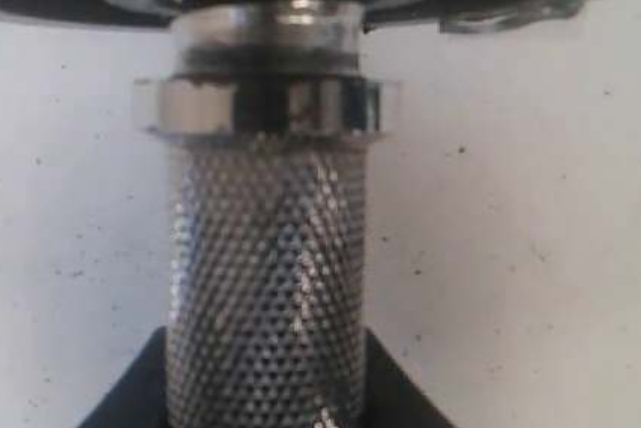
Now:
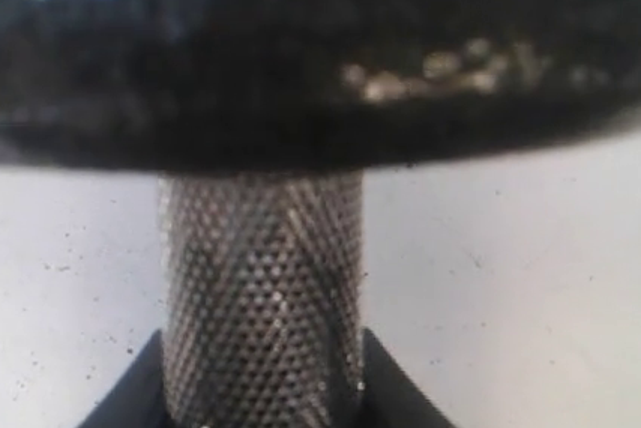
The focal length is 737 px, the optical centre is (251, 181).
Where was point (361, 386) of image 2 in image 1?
on the gripper
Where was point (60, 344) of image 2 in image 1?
[75, 358]
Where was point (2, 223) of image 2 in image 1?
[6, 224]
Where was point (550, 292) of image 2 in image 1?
[624, 288]
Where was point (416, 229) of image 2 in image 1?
[471, 220]
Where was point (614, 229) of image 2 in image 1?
out of view
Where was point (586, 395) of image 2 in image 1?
out of view
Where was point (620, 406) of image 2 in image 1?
out of view
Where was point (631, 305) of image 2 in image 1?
out of view
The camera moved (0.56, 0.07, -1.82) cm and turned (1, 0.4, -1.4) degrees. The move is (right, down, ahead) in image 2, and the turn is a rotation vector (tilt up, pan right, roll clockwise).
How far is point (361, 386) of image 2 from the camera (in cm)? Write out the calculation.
In image 1: it moves with the camera, so can't triangulate
Depth by eye ≈ 9.1 cm
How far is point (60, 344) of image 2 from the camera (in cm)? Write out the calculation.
In image 1: (75, 358)
Lens distortion: small
Without the rotation = (75, 358) rotated by (-1, -0.4, 1.4) degrees = (64, 368)
Parallax in y = 368 - 344 = 24 px
Pixels from centre = 368 - 181 = 187 px
Depth = (focal length * move down - pixels from centre * move ahead) / parallax = (737 * 0.07 - 187 * (-1.82)) / 24 = (51.59 - (-340.34)) / 24 = 391.93 / 24 = 16.3 cm
